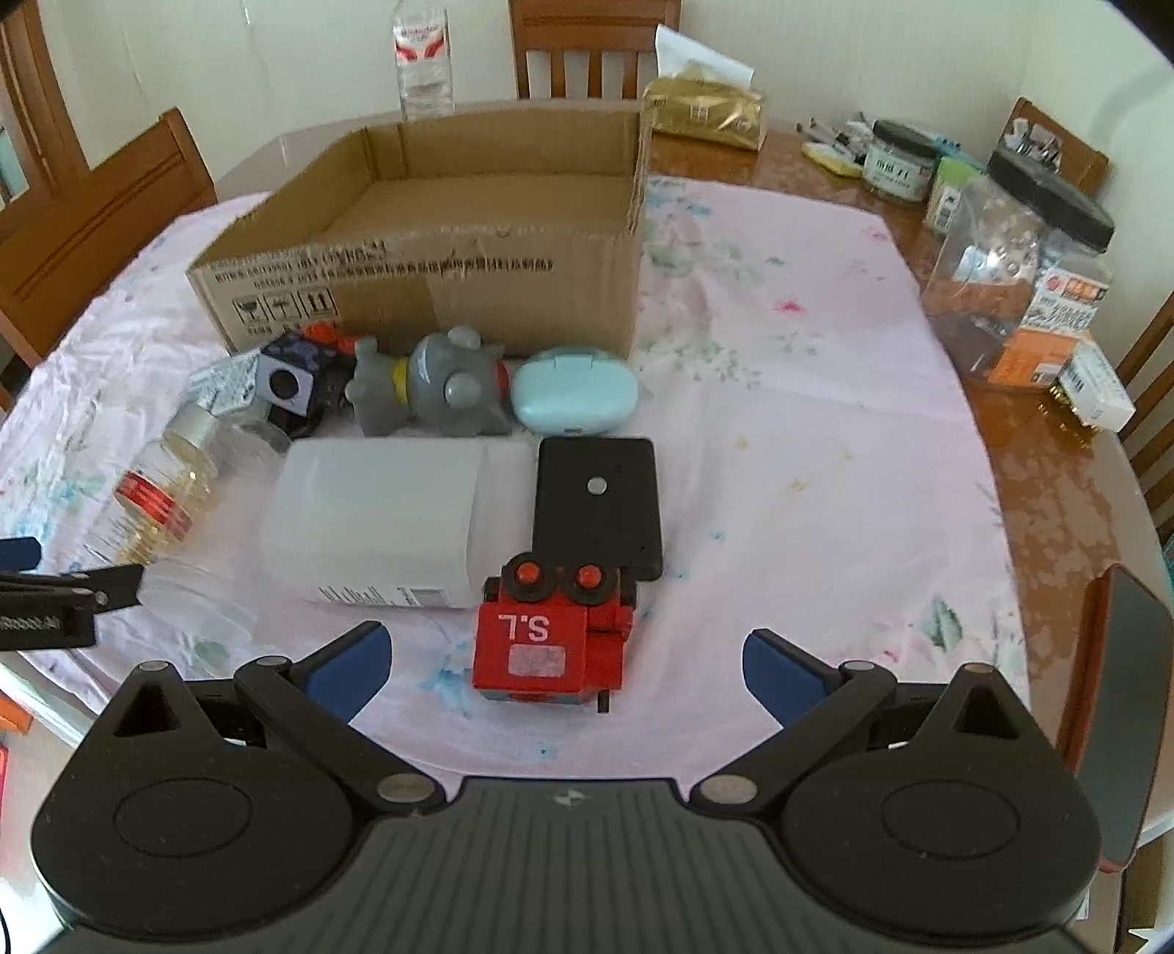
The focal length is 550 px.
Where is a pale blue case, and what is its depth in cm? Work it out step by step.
Pixel: (572, 388)
Endpoints: (510, 392), (639, 390)
Apparent size = √((639 - 510)² + (392 - 390)²) = 129 px
True size ≈ 5.9 cm
Depth = focal length · true size / apparent size = 550 · 5.9 / 129 = 25.2 cm
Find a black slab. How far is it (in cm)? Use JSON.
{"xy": [599, 506], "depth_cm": 22.0}
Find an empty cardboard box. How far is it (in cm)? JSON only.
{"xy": [440, 249], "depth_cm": 22.5}
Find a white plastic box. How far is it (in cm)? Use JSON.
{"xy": [381, 520], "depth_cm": 18.5}
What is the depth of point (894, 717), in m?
0.077
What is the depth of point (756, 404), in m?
0.260
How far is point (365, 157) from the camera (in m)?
0.389
